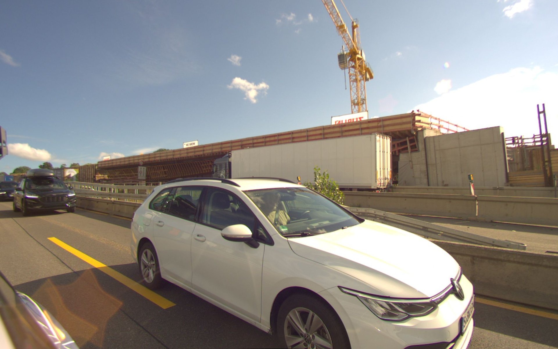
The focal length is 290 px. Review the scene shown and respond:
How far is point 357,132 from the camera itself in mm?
24591

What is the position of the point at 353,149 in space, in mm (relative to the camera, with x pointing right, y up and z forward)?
(4991, 1462, 18382)

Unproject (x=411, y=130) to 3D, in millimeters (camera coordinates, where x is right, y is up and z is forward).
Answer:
(10439, 3158, 22098)

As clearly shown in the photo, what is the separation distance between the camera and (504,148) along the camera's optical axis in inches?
761

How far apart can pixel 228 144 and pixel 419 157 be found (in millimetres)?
21071

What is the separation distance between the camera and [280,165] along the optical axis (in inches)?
885

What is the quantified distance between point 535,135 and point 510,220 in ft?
102

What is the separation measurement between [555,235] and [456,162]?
50.9ft

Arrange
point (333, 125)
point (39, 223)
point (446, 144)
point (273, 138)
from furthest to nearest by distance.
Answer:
1. point (273, 138)
2. point (333, 125)
3. point (446, 144)
4. point (39, 223)

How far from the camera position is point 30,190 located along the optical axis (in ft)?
41.8

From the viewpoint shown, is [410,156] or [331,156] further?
[410,156]

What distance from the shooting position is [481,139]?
19925mm

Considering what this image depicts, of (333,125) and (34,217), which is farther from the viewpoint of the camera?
(333,125)

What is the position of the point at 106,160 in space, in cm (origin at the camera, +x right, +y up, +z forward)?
(-3390, 247, 5832)

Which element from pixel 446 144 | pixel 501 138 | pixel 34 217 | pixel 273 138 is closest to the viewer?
pixel 34 217

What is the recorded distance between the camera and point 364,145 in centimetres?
1788

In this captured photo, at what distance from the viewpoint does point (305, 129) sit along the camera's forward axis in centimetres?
2802

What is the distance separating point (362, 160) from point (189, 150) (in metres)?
28.1

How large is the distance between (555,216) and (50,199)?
59.9ft

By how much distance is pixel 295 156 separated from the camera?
2150 cm

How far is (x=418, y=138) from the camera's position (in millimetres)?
22266

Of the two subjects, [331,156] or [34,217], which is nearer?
[34,217]

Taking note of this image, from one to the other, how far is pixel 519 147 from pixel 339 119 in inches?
830
